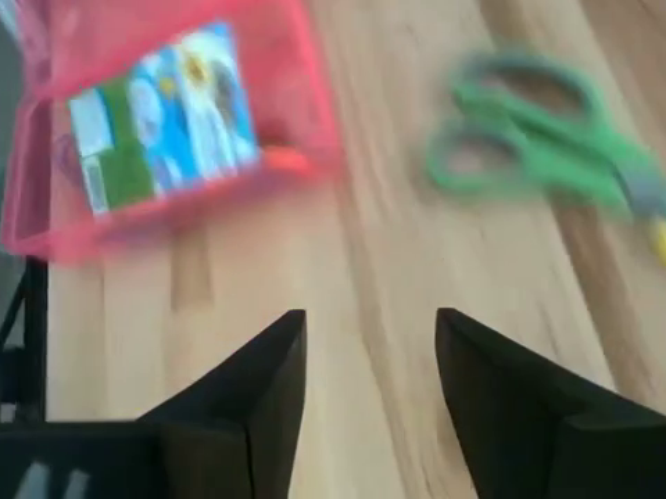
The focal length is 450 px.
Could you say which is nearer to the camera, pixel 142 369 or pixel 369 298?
pixel 369 298

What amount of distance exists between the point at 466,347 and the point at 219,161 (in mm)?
200

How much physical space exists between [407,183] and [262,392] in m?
0.180

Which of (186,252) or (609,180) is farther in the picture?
(186,252)

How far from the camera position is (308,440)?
0.715 feet

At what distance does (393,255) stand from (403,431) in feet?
0.270

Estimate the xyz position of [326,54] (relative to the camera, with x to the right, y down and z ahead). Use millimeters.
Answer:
(-4, -116, 267)

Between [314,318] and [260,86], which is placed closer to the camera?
[314,318]

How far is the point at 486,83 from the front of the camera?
22.5 cm

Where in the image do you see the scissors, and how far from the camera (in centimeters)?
(532, 128), 20.8 centimeters

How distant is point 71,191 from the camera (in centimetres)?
31.9

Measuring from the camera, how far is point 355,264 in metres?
0.230

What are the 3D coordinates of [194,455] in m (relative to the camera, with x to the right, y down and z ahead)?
(-0.012, 0.018, 0.040)

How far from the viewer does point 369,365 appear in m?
0.216

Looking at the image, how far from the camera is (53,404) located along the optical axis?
0.284m

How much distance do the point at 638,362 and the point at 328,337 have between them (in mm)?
133

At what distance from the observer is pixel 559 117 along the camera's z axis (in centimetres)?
20.6

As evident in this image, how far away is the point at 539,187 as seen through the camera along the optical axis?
0.206 meters
